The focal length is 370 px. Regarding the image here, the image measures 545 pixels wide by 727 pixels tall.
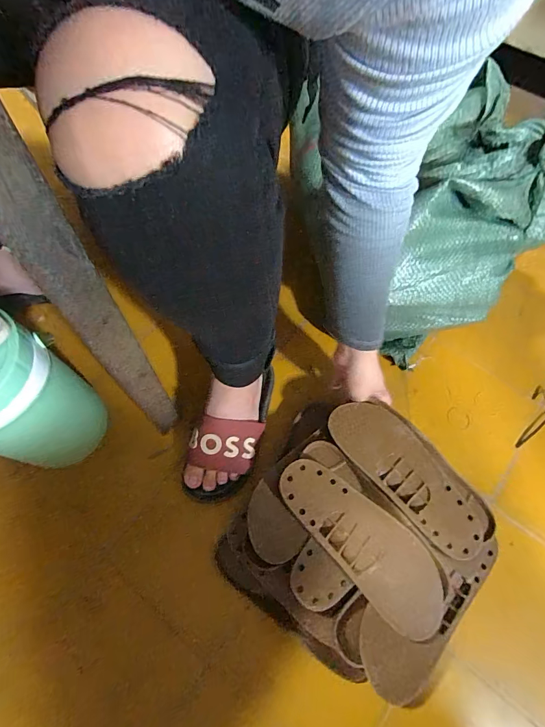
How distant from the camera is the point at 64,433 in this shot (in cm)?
51.8

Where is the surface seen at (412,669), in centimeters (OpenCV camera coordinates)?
(15.9, 34.7, 41.4)

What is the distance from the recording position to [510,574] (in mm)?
526

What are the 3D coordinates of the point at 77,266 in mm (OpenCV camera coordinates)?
(-133, -66, 249)

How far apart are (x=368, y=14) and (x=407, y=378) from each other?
544mm

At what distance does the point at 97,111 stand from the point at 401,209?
0.909 feet

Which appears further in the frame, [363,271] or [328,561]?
[328,561]

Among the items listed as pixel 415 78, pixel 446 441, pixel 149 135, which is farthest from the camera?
pixel 446 441

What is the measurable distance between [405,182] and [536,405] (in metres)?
0.498

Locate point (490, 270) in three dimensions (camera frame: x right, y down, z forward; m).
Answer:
(0.286, -0.122, 0.479)

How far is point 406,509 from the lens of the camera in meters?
0.467

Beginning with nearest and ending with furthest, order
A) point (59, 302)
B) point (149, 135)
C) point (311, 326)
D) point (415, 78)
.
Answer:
point (149, 135) < point (415, 78) < point (59, 302) < point (311, 326)

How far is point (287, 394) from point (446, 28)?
0.501m

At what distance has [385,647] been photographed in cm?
42.4

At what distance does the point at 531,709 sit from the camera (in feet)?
1.500

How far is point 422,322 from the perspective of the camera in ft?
1.777

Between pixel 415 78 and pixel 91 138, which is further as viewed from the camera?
pixel 415 78

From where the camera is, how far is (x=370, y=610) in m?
0.440

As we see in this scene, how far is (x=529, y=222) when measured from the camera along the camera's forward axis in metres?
0.484

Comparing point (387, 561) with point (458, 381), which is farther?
point (458, 381)

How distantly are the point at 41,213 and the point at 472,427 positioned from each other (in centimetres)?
63.0

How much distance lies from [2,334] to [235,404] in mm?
282

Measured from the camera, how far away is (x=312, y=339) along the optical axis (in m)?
0.649
